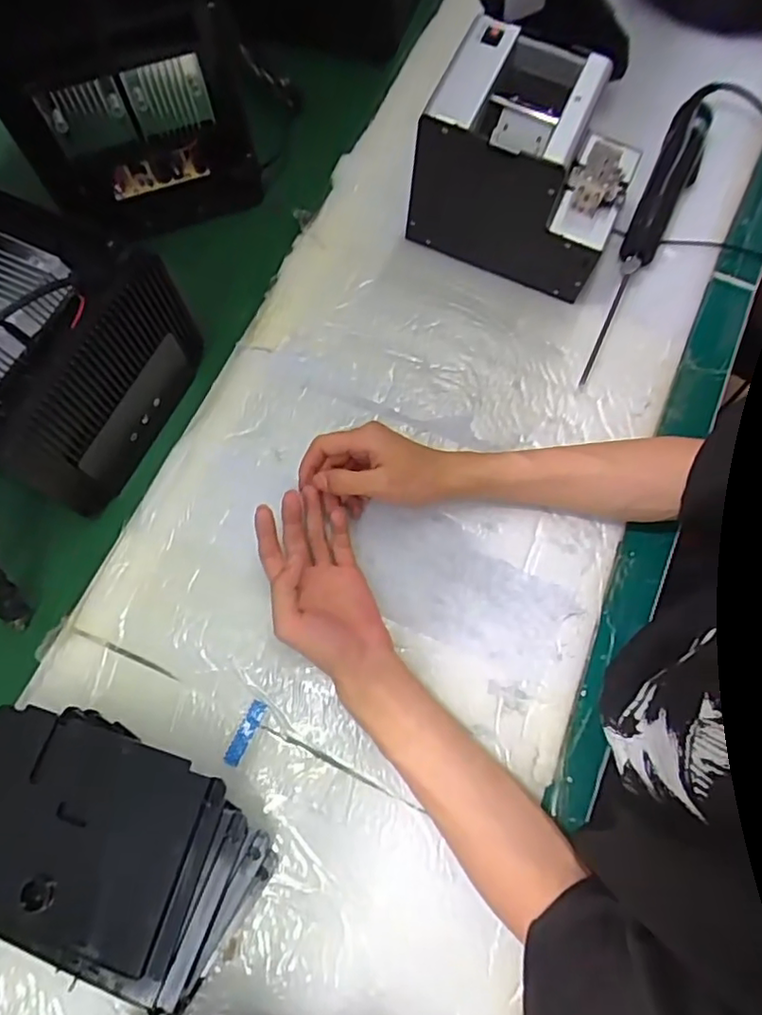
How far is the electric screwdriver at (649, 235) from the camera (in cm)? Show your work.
Edge pixels: (708, 85), (582, 386)
Physical size across the view ≈ 32.7 cm
Size in the image = √((708 - 582)² + (386 - 85)²) = 326 px
Focal length ≈ 610 px
Depth = focal length × physical size / size in the image = 610 × 32.7 / 326 = 61.2 cm
